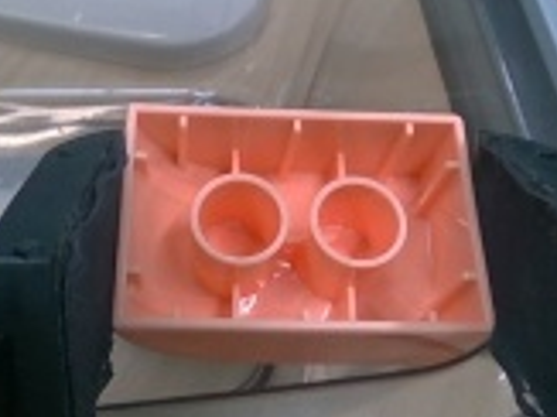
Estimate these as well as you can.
estimated depth of pixel (196, 49) = 28 centimeters
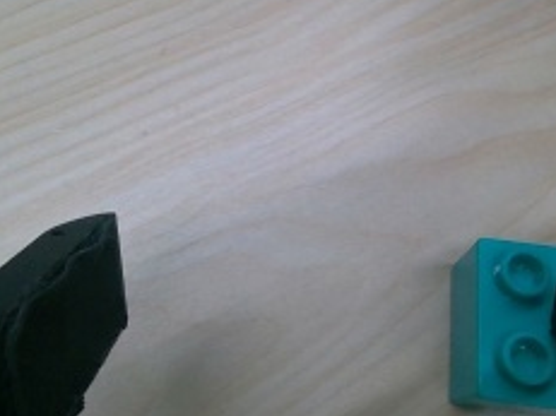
estimated depth of the teal brick @ (521, 328) = 10 centimeters
